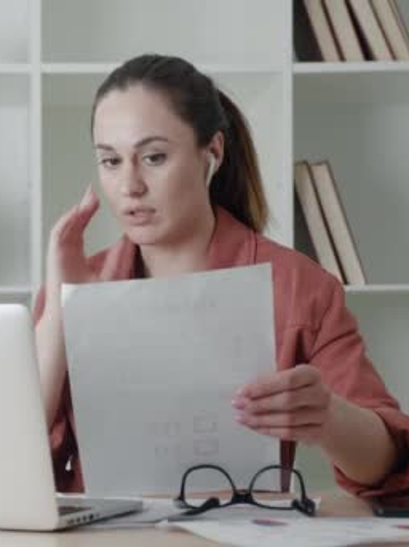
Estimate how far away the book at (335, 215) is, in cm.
257.0
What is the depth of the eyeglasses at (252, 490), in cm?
138.3
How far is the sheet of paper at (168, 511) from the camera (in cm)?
128.6
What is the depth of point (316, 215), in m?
2.561
